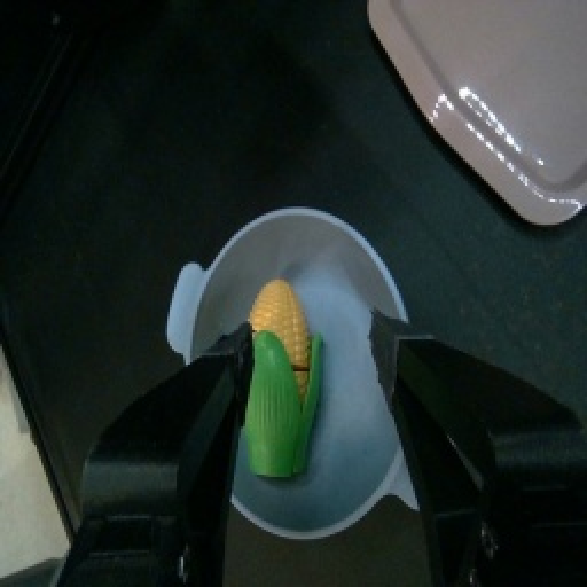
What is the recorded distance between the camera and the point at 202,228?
27.7 centimetres

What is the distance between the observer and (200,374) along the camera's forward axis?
0.335 ft

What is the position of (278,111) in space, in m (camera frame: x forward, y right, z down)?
(0.260, -0.010, -0.100)

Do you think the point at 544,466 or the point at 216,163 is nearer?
the point at 544,466

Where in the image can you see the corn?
[280,368]

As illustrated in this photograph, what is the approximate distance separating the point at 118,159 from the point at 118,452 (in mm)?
313

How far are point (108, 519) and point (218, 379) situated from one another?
3.6cm

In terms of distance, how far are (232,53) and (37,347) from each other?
11.25 inches

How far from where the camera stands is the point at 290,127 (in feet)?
0.833

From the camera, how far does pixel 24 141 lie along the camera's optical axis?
389 mm

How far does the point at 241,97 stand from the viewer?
27.6 cm

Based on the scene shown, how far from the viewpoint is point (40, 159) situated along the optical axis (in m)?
0.390

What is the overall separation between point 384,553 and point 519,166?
178 mm

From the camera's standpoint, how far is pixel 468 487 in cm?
10.4

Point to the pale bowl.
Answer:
(354, 423)

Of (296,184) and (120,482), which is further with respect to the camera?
(296,184)

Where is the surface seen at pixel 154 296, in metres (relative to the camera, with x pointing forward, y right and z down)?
(0.292, -0.113, 0.001)

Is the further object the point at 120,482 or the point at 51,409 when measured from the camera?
the point at 51,409

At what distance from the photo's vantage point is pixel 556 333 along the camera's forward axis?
177 mm
